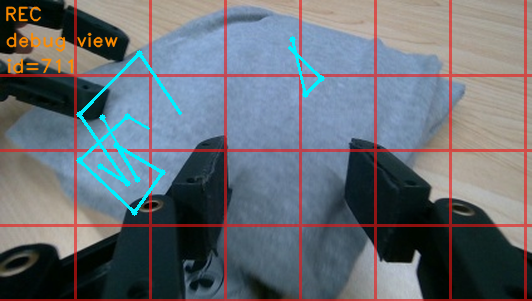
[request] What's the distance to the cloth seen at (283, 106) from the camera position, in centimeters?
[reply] 16.0 cm
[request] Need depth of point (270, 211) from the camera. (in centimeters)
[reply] 10.6 cm
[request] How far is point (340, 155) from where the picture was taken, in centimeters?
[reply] 13.1 cm
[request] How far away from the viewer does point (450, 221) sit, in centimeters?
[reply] 6.3 cm
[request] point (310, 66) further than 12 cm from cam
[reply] yes
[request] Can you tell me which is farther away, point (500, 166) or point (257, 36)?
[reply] point (257, 36)
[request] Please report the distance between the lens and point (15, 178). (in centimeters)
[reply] 18.6 cm
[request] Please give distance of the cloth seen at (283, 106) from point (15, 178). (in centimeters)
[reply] 18.9 cm
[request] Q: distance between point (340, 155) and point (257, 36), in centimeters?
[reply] 11.8 cm
